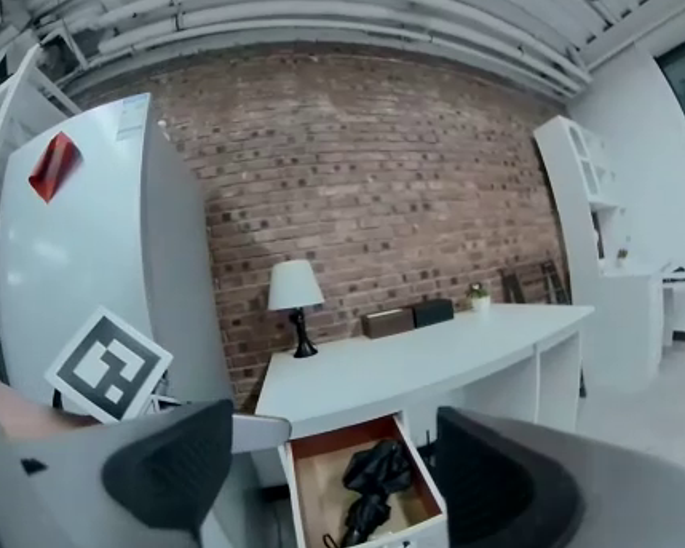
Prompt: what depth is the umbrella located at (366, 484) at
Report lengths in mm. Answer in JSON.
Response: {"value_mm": 410}

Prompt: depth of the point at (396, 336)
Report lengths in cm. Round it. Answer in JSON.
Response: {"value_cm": 95}

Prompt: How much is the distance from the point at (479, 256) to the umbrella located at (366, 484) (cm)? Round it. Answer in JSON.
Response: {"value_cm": 125}

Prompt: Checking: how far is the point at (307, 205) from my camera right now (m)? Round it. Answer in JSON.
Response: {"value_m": 1.07}

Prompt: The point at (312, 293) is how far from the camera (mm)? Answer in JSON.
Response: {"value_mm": 857}

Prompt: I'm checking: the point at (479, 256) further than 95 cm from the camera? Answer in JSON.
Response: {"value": true}

